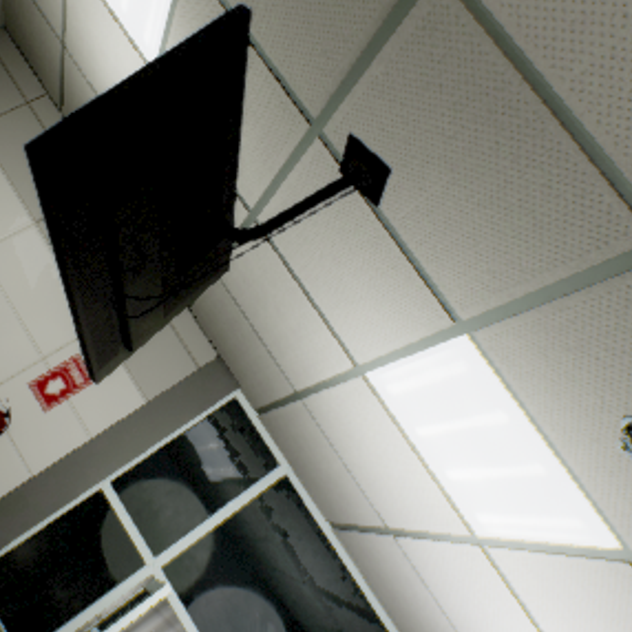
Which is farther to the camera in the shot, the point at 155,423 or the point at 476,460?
the point at 155,423

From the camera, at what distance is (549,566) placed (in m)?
3.46

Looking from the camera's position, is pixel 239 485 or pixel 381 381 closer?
pixel 381 381

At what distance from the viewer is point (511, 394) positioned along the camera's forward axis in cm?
298

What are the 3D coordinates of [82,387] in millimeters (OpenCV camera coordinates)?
(-1801, 548, 5262)

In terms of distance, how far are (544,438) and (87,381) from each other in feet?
11.5

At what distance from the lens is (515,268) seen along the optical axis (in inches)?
99.7

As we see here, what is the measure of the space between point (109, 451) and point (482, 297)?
3442 millimetres

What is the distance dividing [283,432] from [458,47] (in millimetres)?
3689

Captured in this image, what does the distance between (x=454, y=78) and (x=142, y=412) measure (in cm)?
387

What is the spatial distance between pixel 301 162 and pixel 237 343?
2.24 m

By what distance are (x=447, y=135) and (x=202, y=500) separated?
3.85 metres

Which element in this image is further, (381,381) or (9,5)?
(9,5)

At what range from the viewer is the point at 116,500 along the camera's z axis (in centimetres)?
518

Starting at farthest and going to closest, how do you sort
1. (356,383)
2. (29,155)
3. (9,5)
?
(9,5), (356,383), (29,155)

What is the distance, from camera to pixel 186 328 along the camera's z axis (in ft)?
18.6

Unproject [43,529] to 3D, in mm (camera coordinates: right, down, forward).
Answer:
(-1978, 1528, 4979)

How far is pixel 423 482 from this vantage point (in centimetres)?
399

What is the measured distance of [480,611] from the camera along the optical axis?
14.1ft

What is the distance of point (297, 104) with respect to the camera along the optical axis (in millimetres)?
2980

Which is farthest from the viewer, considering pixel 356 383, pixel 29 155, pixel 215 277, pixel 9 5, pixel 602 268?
pixel 9 5

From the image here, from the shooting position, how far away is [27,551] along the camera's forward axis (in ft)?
16.1

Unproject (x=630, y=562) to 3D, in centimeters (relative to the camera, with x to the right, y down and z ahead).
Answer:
(112, 89, 298)
